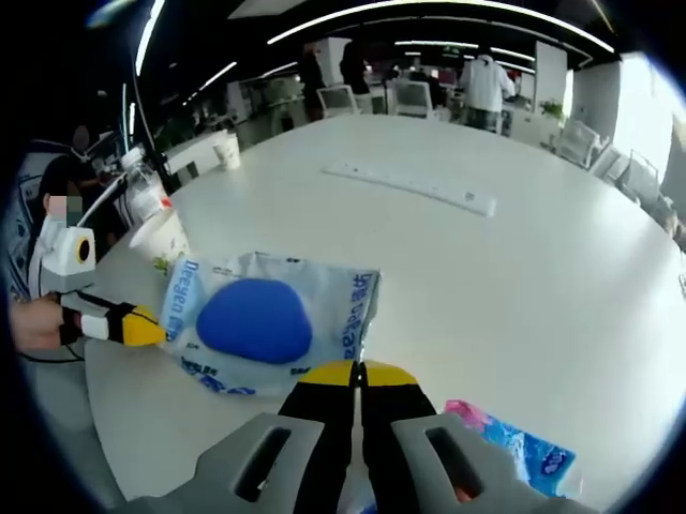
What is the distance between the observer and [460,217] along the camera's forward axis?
26.0 centimetres

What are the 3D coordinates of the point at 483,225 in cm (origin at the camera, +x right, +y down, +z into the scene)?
(15.9, -4.4, 24.6)

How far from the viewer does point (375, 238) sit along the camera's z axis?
246 millimetres

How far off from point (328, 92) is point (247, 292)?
2702 mm

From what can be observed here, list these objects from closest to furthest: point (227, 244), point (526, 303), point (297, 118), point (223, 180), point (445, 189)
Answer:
point (526, 303)
point (227, 244)
point (445, 189)
point (223, 180)
point (297, 118)

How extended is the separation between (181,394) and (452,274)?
276 millimetres

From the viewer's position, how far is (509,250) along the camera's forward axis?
213 mm

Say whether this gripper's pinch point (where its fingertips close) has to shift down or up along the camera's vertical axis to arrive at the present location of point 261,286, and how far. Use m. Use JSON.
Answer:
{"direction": "up", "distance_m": 0.032}

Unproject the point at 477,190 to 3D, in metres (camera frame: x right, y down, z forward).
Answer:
(0.193, -0.112, 0.307)

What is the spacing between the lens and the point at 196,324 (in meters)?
0.171

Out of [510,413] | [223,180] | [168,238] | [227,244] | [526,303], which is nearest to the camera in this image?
[510,413]

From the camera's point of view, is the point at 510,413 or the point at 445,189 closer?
the point at 510,413

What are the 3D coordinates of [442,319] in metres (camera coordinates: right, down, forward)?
(0.070, 0.047, 0.169)

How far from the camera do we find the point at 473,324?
0.526ft

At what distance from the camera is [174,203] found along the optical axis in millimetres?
438

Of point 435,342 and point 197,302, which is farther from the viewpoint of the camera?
point 197,302

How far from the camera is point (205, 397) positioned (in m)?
0.130

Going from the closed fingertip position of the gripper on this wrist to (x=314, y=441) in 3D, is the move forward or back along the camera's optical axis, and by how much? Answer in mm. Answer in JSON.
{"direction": "back", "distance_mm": 81}

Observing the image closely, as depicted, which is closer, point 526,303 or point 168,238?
point 526,303

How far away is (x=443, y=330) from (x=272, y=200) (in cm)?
30.6

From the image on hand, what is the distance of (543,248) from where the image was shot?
8.15 inches

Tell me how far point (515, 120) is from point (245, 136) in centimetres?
454.8

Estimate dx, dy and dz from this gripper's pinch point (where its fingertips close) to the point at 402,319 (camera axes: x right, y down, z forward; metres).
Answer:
(0.027, -0.009, 0.046)

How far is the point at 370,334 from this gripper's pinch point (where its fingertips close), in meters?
0.040

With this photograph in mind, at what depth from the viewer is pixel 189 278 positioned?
0.195 meters

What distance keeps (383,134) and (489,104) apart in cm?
209.0

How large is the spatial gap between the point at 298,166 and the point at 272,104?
4.893 meters
